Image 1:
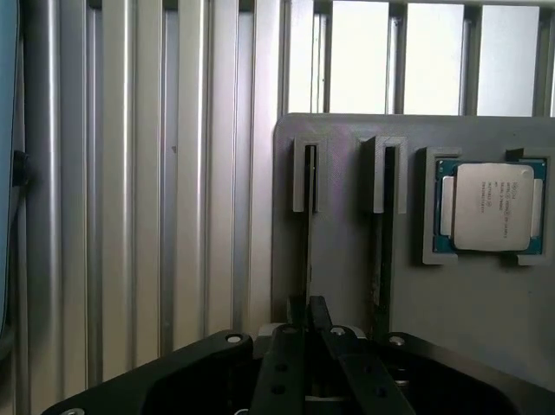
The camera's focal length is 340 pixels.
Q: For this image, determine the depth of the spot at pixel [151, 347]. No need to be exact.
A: approximately 19 cm
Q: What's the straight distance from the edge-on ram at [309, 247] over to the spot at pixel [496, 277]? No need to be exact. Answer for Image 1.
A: approximately 10 cm
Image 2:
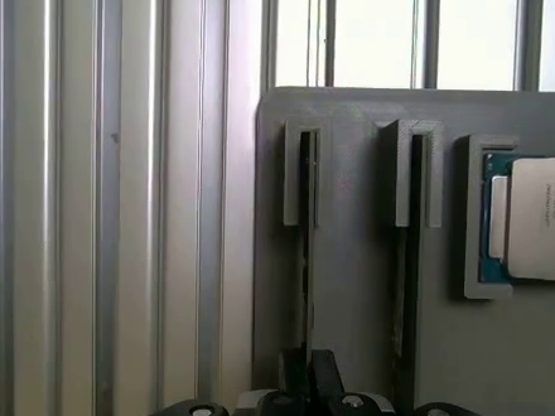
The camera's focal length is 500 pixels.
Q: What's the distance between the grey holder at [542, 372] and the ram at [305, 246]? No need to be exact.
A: approximately 10 cm
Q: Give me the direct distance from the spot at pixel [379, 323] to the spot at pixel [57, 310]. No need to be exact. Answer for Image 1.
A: approximately 17 cm
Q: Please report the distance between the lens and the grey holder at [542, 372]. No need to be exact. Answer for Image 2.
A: approximately 19 cm
